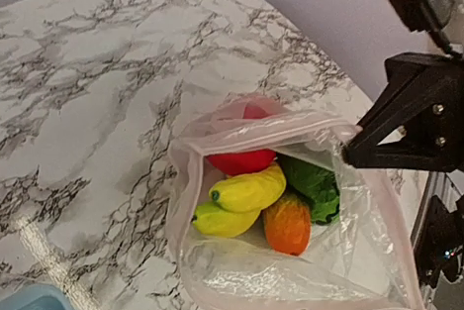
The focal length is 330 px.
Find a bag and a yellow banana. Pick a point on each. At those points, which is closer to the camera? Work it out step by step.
Bag: pixel (355, 269), depth ~ 39.4 cm
Yellow banana: pixel (245, 192), depth ~ 27.1 cm
Comparison: 27.1 < 39.4
Closer: yellow banana
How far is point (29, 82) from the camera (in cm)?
37.7
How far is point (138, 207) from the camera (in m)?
0.348
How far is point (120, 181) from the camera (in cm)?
35.6
